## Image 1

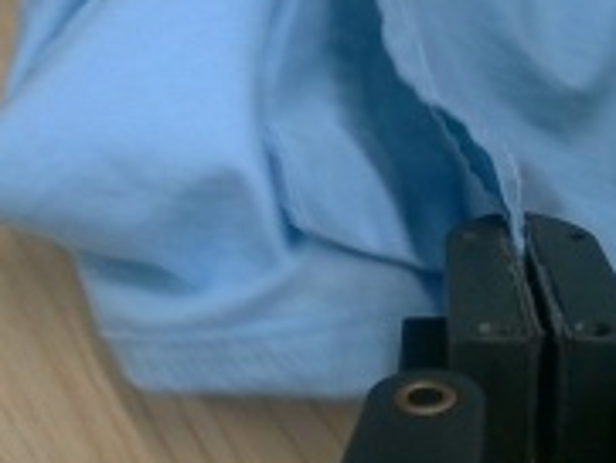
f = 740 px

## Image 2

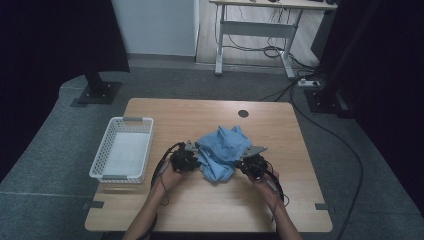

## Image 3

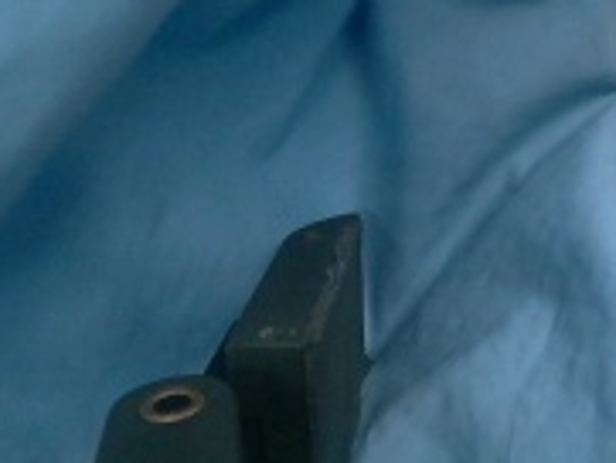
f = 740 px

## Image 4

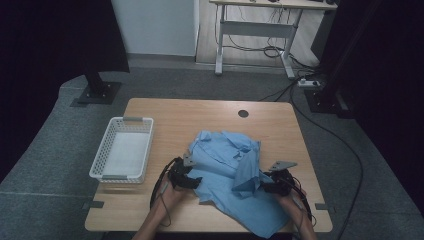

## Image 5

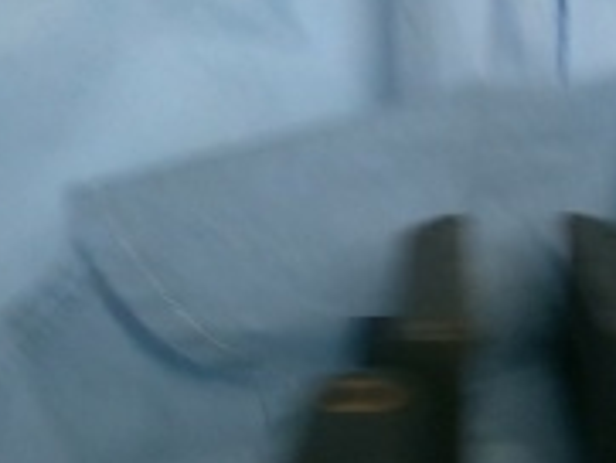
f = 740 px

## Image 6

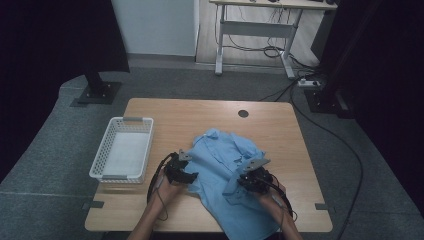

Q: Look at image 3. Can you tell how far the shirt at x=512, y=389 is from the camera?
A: About 0.086 m
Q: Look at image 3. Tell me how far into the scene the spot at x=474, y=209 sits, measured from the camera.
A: About 0.097 m
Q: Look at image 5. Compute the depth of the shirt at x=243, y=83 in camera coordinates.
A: About 0.142 m
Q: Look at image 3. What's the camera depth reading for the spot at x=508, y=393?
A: About 0.086 m
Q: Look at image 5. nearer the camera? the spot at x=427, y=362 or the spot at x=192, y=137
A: The spot at x=427, y=362
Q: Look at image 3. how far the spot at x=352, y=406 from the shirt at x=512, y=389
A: About 0.019 m
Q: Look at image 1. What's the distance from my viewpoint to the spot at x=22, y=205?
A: About 0.098 m
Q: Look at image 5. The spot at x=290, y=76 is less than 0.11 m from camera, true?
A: Nope
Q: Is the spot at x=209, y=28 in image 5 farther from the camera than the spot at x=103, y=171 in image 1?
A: Yep
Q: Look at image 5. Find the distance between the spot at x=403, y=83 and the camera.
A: About 0.132 m
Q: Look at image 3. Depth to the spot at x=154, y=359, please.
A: About 0.098 m
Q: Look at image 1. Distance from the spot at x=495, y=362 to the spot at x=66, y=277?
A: About 0.105 m
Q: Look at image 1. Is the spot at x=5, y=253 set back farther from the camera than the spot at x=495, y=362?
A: Yep
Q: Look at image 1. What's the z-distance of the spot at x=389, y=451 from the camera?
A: About 0.065 m
